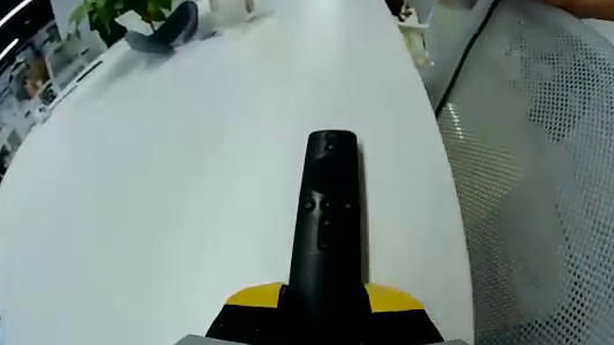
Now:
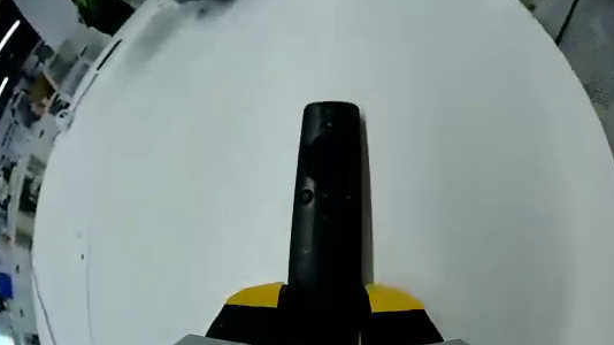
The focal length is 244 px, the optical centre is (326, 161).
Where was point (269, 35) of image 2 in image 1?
[165, 95]
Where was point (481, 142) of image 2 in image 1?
[239, 207]
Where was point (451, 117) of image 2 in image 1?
[226, 181]
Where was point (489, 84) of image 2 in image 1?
[287, 153]
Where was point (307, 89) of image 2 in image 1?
[156, 144]
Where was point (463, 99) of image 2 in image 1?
[248, 166]
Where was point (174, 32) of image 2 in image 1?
[128, 73]
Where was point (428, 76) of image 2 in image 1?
[232, 143]
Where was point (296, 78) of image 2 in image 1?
[155, 134]
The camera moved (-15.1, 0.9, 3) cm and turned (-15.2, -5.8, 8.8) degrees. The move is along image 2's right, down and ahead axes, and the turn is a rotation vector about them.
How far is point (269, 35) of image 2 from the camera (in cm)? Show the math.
Same point in image 1: (165, 95)
Lens distortion: too large to triangulate
Depth ~ 24.1 cm
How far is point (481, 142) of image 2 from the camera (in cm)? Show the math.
Same point in image 1: (239, 207)
Lens distortion: too large to triangulate
Depth ~ 14.6 cm
